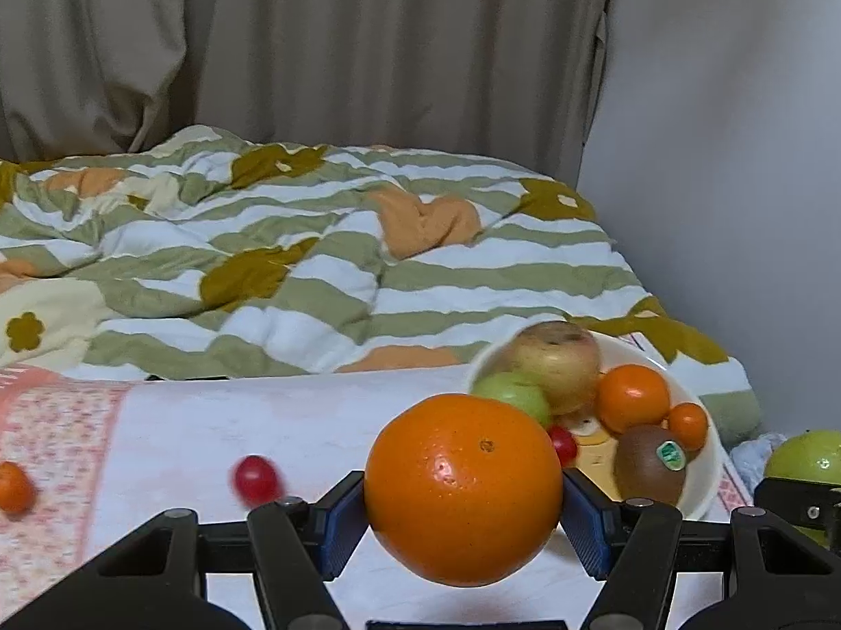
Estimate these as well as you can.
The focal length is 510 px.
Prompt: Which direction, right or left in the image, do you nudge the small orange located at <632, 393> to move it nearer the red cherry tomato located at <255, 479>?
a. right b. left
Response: b

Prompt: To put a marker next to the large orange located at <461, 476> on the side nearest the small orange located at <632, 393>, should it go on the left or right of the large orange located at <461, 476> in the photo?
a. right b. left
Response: a

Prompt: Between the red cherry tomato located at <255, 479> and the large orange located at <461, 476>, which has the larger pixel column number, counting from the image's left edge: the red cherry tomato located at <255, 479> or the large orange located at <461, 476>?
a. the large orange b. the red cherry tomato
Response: a

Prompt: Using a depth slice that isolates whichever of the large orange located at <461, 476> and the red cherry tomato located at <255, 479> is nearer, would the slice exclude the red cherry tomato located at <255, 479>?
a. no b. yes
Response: b

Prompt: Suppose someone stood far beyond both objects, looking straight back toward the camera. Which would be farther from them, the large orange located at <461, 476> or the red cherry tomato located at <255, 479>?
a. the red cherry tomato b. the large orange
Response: b

